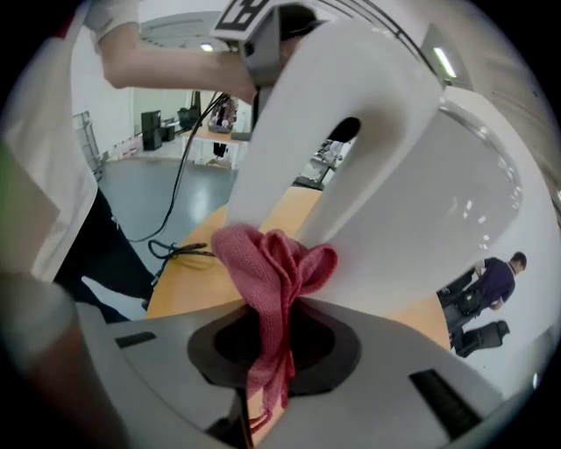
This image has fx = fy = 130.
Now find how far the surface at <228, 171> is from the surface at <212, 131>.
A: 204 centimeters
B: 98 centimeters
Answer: B
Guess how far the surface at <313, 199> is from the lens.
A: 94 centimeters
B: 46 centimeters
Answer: B
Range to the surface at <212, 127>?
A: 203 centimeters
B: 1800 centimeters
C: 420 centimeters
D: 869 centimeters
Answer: A
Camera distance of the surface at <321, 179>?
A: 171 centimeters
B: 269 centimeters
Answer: B
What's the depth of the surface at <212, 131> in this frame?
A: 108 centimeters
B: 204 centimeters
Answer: B
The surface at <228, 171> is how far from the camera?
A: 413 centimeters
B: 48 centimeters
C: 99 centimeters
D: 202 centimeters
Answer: D
